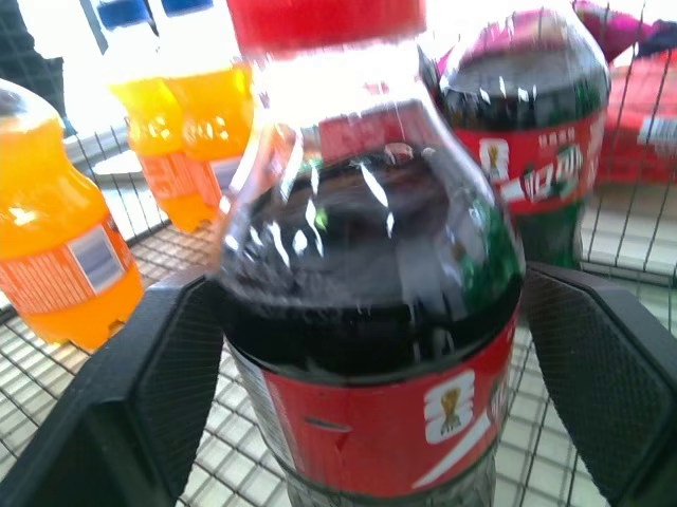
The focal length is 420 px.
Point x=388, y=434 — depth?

0.071 m

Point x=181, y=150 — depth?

0.286 m

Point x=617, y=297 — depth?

0.071 m

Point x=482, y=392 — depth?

0.074 m

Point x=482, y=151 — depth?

0.155 m

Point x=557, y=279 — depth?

0.081 m

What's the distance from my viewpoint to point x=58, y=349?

0.249 m

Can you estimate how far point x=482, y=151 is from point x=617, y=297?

0.096 m

